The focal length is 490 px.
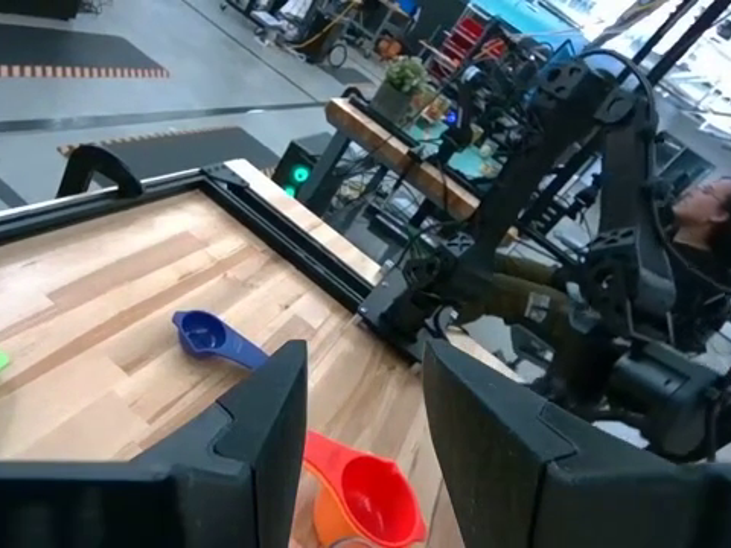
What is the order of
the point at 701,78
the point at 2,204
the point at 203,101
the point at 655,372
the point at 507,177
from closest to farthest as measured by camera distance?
1. the point at 655,372
2. the point at 507,177
3. the point at 2,204
4. the point at 203,101
5. the point at 701,78

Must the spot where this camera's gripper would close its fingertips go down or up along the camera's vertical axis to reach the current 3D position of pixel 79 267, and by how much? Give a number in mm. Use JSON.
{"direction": "up", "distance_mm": 27}

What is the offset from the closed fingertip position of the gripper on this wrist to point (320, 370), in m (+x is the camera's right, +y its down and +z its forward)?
(-0.056, 0.096, 0.477)

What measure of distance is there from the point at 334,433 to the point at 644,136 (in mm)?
434

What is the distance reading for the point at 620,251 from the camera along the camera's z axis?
47.1cm

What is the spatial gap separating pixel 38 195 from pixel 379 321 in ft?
5.513

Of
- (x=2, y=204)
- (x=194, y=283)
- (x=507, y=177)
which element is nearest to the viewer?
(x=194, y=283)

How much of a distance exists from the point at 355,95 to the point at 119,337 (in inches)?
63.73

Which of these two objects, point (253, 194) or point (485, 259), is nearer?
point (485, 259)

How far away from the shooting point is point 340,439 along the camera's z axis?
0.523m

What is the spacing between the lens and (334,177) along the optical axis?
7.102ft

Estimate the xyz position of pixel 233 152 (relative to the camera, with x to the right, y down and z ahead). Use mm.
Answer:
(-815, -745, 2985)

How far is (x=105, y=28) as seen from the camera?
3.343 metres

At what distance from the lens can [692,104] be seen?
4.455m

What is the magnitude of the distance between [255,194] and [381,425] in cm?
42.4

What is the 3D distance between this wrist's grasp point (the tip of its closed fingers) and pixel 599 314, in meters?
0.418

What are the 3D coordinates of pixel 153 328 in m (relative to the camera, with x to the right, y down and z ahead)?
(-0.217, 0.055, 0.487)

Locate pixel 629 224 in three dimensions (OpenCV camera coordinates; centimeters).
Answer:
(24.8, -4.7, 48.5)

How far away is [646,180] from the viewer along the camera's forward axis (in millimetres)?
494

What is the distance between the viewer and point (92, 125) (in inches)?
91.94

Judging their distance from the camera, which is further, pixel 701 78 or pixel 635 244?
pixel 701 78

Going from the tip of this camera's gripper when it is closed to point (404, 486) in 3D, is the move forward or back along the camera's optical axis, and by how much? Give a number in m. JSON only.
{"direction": "forward", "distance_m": 0.330}

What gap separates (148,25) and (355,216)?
2649 millimetres

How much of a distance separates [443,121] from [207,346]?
1.850m

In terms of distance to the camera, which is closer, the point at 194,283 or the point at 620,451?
the point at 620,451

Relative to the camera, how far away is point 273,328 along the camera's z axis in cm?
59.7

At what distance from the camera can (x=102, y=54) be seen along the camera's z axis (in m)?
2.998
